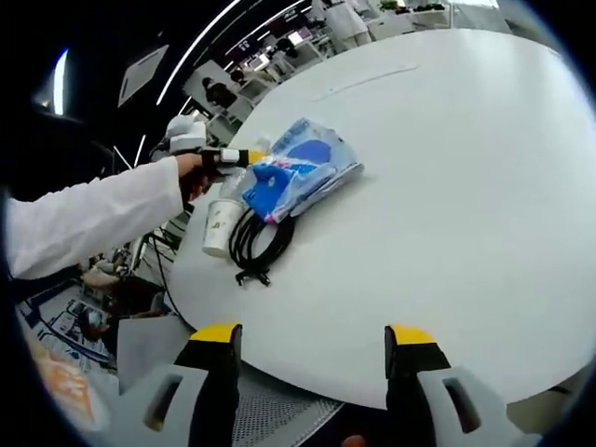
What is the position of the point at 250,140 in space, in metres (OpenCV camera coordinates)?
(-0.192, -0.303, 0.564)

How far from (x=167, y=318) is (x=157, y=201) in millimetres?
302

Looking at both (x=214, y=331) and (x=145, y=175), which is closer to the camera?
(x=214, y=331)

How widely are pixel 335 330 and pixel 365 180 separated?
0.545ft

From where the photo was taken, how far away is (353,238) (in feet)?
0.637

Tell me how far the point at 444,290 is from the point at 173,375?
17.2 centimetres

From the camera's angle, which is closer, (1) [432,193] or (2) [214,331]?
(2) [214,331]

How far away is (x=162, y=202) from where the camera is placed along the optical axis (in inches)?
9.14

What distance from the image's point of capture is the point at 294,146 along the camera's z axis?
0.330 metres

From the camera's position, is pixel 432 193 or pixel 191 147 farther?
pixel 191 147

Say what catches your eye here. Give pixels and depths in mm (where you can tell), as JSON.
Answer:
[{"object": "coiled black cable", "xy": [257, 242]}, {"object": "bag", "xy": [298, 172]}, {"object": "paper cup", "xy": [217, 228], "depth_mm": 278}]

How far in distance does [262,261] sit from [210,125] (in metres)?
4.312

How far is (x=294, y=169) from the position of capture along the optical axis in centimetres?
25.2

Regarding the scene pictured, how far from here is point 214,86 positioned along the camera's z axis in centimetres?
225.6

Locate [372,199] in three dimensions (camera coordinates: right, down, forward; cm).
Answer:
(6.7, -3.6, 20.1)

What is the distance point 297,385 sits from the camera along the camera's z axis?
0.151 meters

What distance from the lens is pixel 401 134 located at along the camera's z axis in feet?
0.711

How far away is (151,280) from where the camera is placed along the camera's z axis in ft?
4.366
